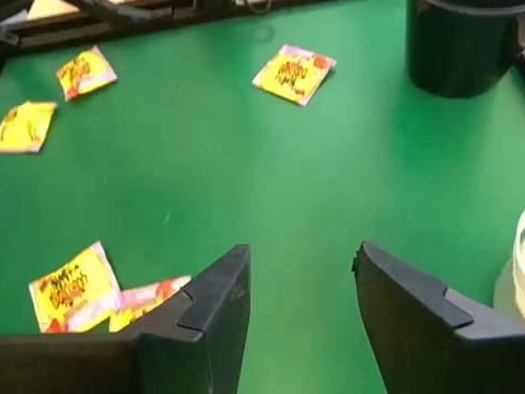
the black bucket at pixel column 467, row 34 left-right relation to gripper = right
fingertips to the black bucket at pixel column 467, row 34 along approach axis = 25.5 centimeters
